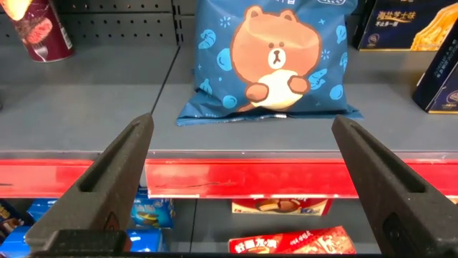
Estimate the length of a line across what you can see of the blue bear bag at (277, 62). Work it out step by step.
Physical span ≈ 15.8 cm
Edge pixels: (195, 62), (346, 62)
Apparent span = 346 - 195 = 151 px
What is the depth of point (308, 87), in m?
0.238
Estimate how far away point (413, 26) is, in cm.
39.2
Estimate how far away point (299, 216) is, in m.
0.614
